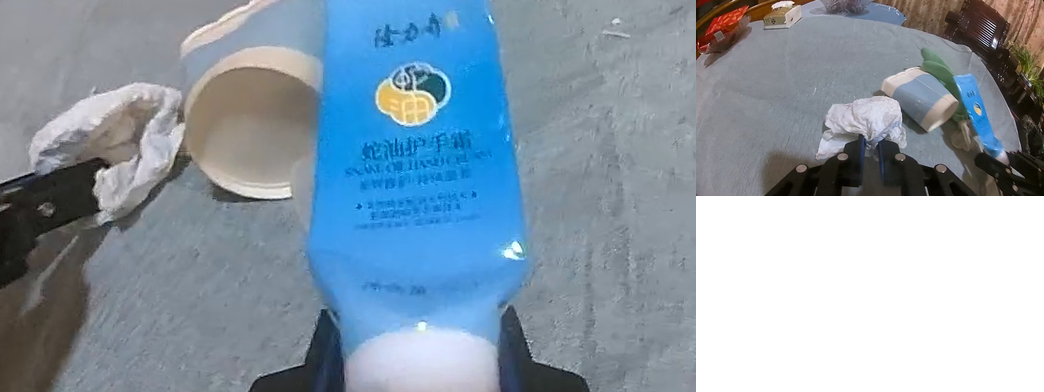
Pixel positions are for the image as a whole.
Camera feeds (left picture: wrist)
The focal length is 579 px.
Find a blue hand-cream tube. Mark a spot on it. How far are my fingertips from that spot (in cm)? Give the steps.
Where the fingertips would meet: pixel (420, 335), depth ≈ 12.9 cm
Blue hand-cream tube: pixel (411, 119), depth ≈ 13.1 cm
Ahead = object depth - fingertip depth = 13.1 - 12.9 = 0.2 cm
Right of the fingertips ≈ -0.2 cm
Down from the fingertips ≈ -4.9 cm
Total distance = sqrt(ahead^2 + right^2 + down^2) = sqrt(0.2^2 + (-0.2)^2 + (-4.9)^2) = 4.9 cm
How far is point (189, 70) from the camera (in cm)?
18.8
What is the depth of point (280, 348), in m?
0.149
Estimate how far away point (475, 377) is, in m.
0.101
